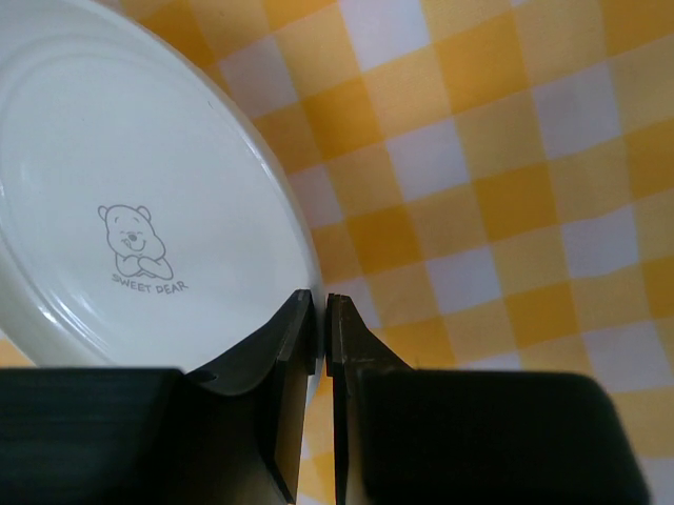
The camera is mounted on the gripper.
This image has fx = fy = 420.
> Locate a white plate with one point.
(126, 189)
